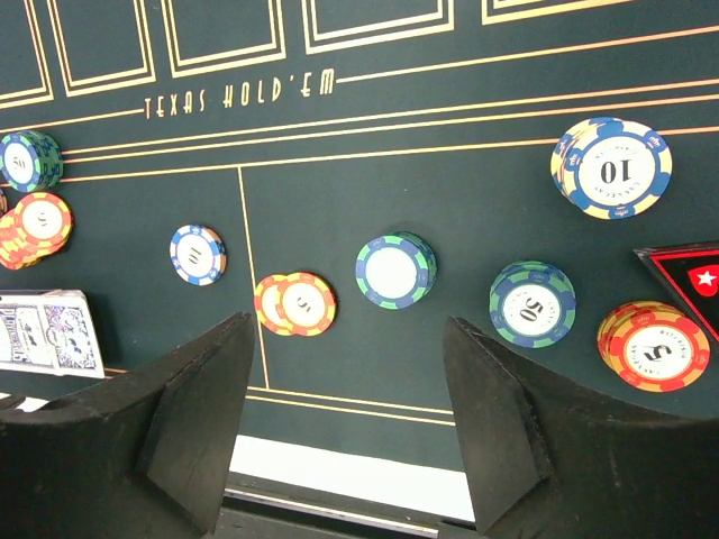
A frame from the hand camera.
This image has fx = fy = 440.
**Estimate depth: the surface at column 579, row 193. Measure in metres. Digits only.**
0.19

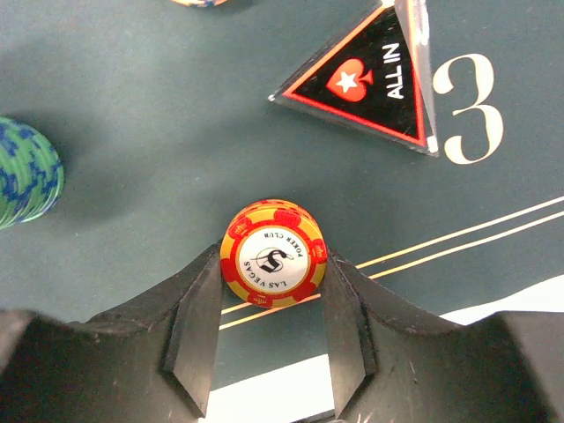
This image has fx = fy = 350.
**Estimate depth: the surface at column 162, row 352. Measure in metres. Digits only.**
0.07

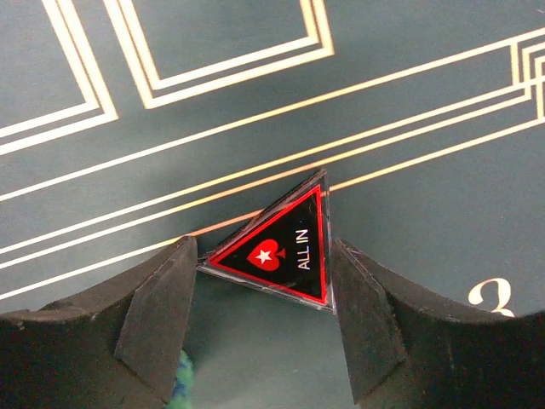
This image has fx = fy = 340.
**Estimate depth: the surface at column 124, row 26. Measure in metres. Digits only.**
0.12

